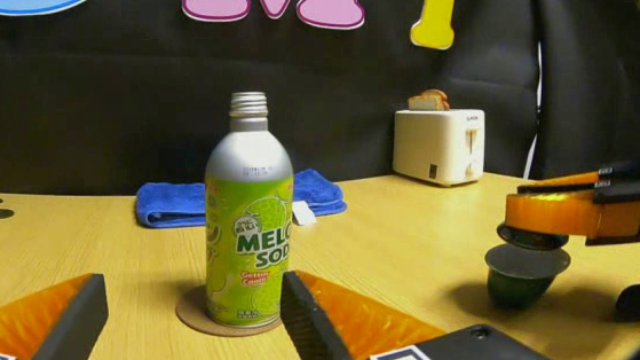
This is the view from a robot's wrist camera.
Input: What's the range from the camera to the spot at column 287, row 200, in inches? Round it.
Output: approximately 9in
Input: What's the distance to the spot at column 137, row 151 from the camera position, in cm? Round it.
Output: approximately 54cm
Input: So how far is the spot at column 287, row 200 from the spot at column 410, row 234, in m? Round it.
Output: approximately 0.29m
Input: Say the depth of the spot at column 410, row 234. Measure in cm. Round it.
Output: approximately 48cm
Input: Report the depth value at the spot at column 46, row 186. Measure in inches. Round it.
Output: approximately 19in
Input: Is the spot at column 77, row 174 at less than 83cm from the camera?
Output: yes
